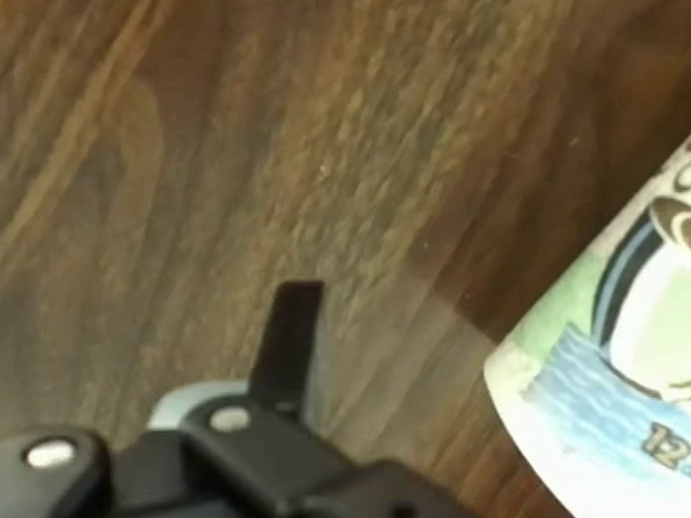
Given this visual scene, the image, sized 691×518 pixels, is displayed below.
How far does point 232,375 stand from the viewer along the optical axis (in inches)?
9.70

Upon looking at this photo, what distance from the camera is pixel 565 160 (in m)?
0.240

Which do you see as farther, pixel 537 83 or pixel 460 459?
pixel 460 459

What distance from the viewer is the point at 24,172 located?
0.695ft

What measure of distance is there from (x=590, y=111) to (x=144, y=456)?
0.154m

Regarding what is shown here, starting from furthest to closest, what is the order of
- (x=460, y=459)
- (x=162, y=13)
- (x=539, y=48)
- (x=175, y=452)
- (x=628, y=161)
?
(x=460, y=459) > (x=628, y=161) > (x=539, y=48) > (x=162, y=13) > (x=175, y=452)

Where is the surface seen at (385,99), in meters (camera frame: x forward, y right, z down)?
(0.222, 0.009, -0.036)

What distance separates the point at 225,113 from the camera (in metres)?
0.215

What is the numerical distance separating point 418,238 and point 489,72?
0.043m

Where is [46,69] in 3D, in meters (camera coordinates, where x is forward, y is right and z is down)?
(0.203, -0.059, -0.038)

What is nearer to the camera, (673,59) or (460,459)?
(673,59)

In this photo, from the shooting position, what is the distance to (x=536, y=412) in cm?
22.3

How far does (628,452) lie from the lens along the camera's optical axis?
8.23 inches

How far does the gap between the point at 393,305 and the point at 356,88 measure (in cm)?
5.7

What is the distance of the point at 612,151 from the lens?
24.2 centimetres

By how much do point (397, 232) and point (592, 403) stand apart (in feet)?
0.197

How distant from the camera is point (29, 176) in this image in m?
0.213

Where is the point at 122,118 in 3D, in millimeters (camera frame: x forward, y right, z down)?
(211, -46, -29)

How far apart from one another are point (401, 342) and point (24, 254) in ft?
0.300

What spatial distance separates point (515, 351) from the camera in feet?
0.769

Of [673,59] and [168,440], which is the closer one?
[168,440]

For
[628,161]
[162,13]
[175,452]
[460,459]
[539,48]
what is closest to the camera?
[175,452]
